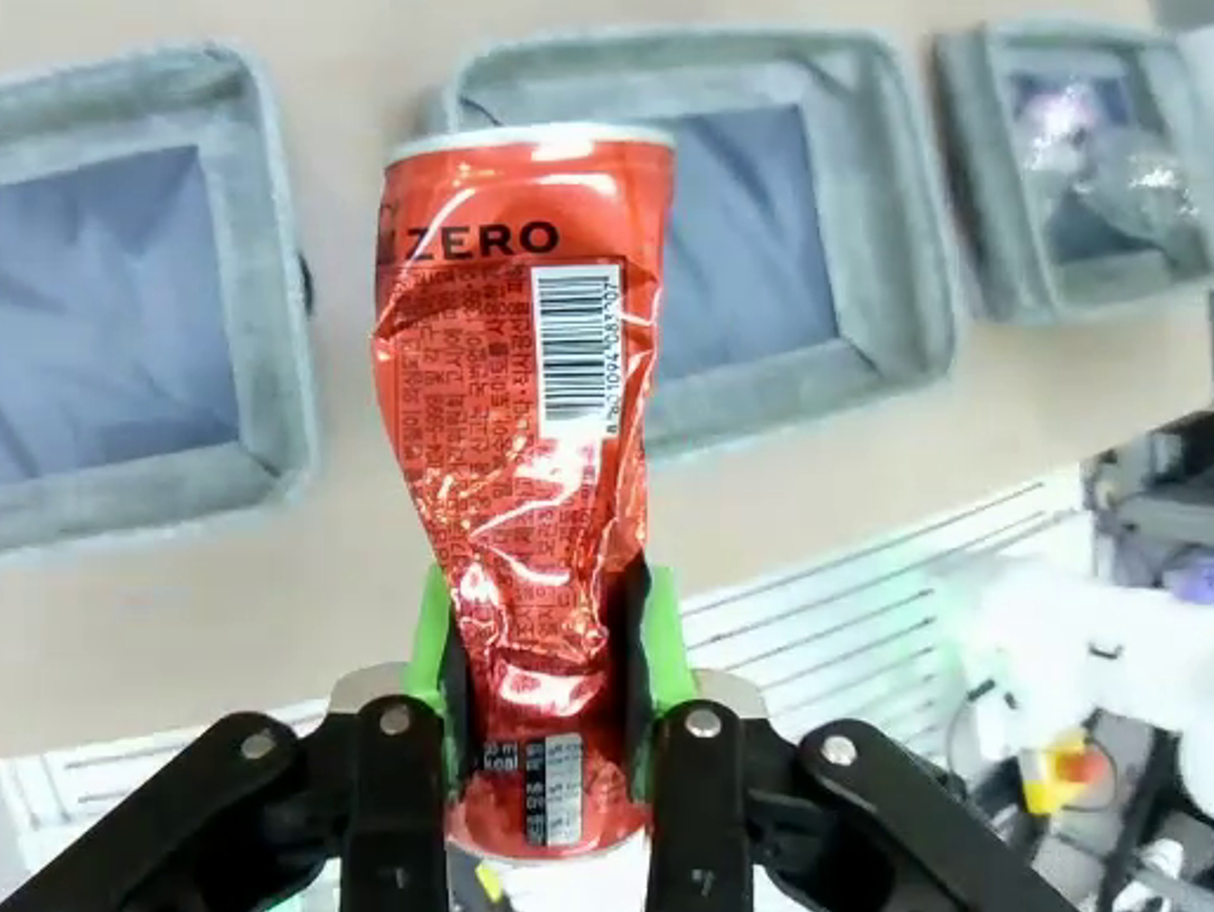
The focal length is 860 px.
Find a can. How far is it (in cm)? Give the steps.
Pixel: (532, 445)
Edge pixels: (408, 486), (645, 495)
Apparent span = sqrt((645 - 408)**2 + (495 - 486)**2) = 237 px
True span ~ 3.8 cm
Depth = focal length * true span / apparent span = 860 * 3.8 / 237 = 13.8 cm
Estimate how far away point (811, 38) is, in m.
0.44
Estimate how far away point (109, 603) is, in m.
0.43
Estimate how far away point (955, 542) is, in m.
0.73
